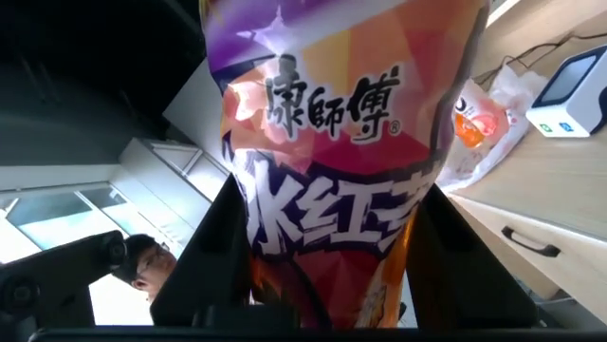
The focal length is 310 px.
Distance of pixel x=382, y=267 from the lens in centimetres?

8 cm

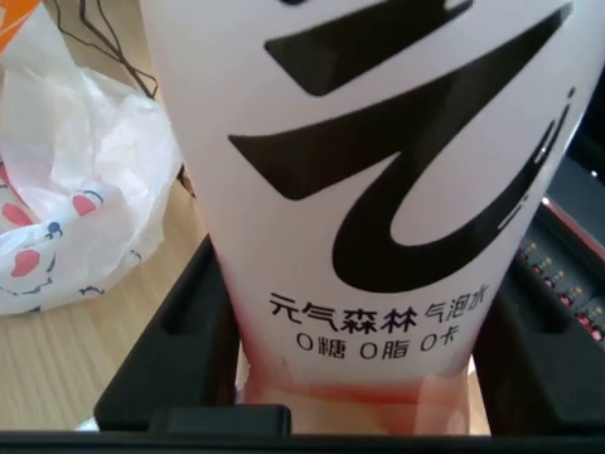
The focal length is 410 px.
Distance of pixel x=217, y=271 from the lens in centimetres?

10 cm

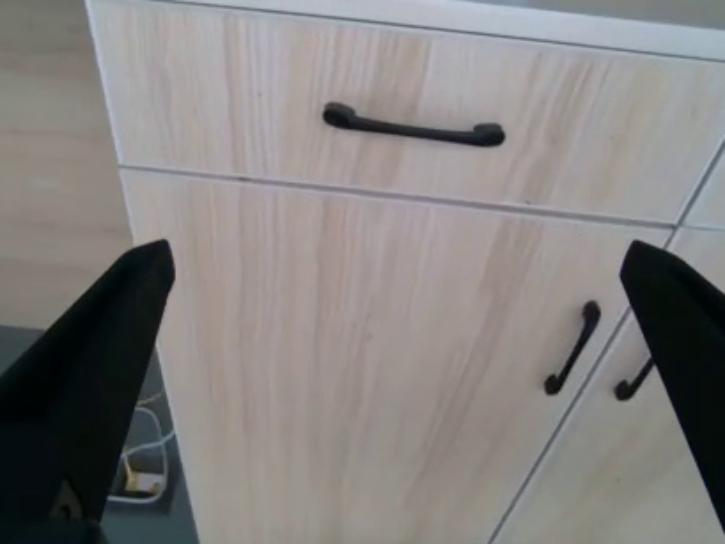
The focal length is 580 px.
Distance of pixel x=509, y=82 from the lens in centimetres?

41 cm

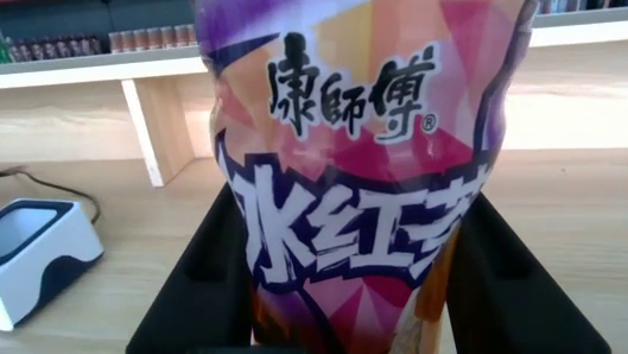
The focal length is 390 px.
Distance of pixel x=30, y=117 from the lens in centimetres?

68 cm

